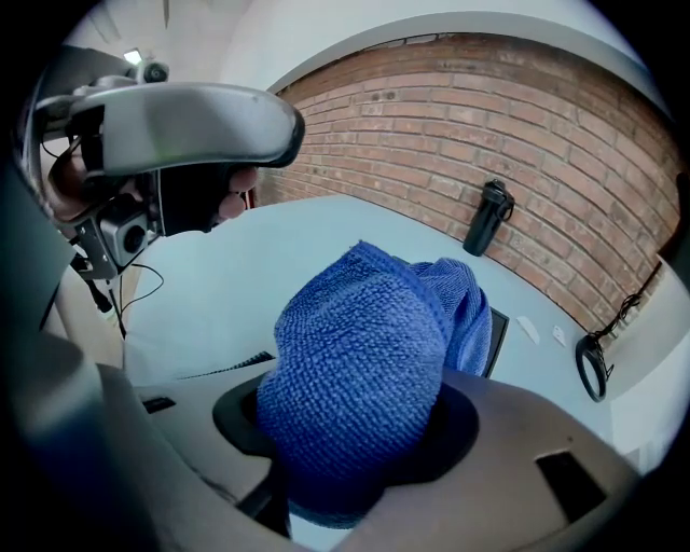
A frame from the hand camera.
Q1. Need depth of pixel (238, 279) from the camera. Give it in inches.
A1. 9.8 in

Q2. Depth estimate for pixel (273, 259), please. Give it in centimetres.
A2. 30.1 cm

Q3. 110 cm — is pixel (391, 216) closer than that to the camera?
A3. Yes

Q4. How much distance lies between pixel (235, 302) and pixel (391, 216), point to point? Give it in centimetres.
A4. 54.6 cm

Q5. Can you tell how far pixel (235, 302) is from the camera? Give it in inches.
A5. 8.4 in

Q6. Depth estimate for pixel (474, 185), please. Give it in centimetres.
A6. 37.3 cm

